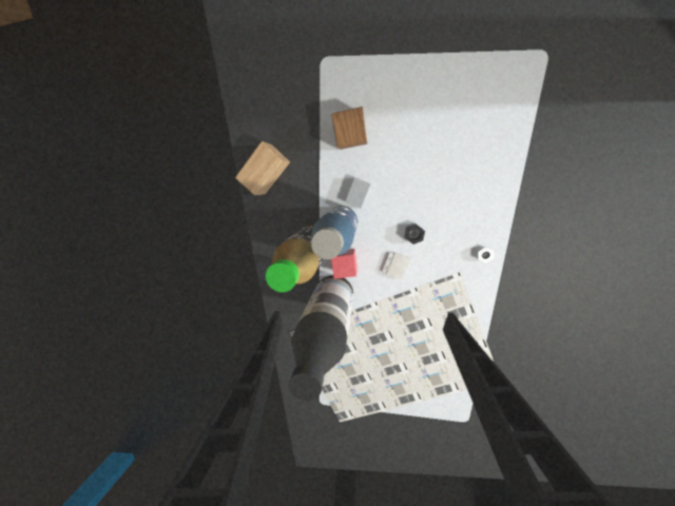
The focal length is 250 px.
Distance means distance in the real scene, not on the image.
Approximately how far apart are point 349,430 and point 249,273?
0.967m

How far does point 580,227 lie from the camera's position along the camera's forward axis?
0.341 m

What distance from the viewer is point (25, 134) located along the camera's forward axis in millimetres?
1235

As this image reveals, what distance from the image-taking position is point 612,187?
1.060 feet

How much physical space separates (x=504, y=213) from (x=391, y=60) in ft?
0.813

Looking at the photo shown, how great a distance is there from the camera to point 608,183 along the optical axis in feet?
1.059

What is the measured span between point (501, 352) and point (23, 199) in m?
2.194

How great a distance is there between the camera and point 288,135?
354mm

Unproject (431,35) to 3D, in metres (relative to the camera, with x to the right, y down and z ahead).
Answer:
(0.113, -0.261, 0.302)

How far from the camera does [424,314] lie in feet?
1.317

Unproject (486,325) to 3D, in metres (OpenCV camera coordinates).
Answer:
(0.233, 0.113, 0.394)

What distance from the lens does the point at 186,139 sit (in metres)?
1.146

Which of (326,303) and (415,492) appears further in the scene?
(415,492)

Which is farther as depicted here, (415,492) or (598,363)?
(415,492)

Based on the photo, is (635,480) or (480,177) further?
(635,480)

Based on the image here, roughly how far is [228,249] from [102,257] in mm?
744

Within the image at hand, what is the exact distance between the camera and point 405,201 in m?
0.357
